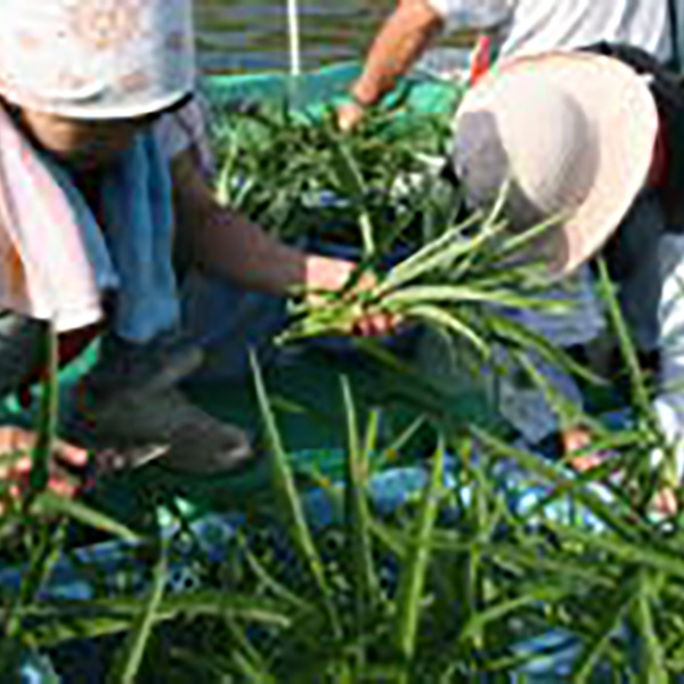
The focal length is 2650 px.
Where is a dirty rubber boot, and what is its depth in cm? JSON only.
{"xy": [152, 414], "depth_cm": 424.2}
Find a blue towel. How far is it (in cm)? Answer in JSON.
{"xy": [133, 239], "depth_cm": 409.2}
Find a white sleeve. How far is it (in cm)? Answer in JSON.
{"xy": [187, 133], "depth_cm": 428.3}
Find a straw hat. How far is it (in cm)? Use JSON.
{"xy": [559, 148], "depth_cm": 438.9}
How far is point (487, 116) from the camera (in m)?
4.447
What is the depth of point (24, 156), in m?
3.814
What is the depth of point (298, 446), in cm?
505.3
